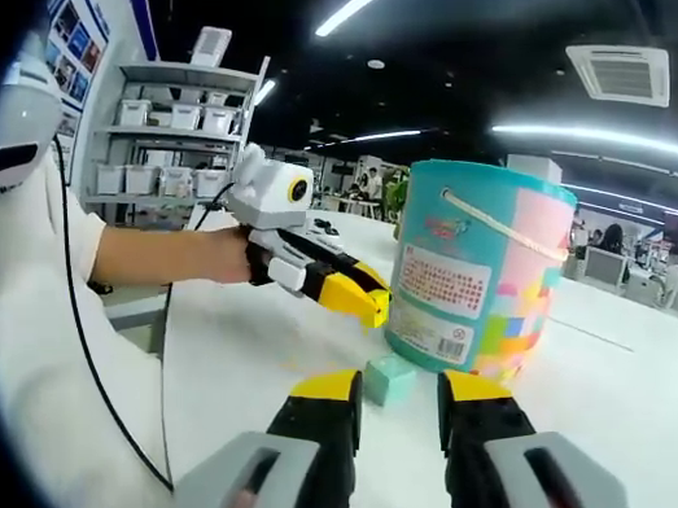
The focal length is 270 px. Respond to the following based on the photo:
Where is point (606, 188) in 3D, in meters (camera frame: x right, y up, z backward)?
(5.826, 1.495, -3.702)

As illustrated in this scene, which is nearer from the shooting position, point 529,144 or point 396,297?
point 396,297

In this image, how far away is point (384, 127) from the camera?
5377mm

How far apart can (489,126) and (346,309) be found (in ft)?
16.271

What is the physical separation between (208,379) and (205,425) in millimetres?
53

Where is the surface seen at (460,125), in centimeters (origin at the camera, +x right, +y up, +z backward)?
(211.3, 235.7, -414.7)

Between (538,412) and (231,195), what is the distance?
366mm

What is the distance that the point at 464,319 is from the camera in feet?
0.720

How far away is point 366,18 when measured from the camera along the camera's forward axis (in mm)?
2019

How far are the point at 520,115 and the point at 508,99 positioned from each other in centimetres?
50.4

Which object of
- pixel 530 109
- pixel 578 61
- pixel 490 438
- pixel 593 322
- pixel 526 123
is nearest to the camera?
pixel 490 438

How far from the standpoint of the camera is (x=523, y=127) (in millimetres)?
3157

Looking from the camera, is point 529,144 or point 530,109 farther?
point 529,144

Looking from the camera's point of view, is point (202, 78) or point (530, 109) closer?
point (202, 78)

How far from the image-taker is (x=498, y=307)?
0.672 ft

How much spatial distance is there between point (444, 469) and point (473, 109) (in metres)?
4.561

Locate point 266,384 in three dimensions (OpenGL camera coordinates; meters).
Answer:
(-0.064, -0.107, -0.203)

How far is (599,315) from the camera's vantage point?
0.403 m

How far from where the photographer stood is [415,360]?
0.256m

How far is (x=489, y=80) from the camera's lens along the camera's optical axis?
2482 millimetres

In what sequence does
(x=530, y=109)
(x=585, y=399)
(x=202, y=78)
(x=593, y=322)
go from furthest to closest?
(x=530, y=109)
(x=202, y=78)
(x=593, y=322)
(x=585, y=399)

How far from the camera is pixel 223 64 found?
3308mm

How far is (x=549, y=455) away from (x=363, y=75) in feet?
14.044
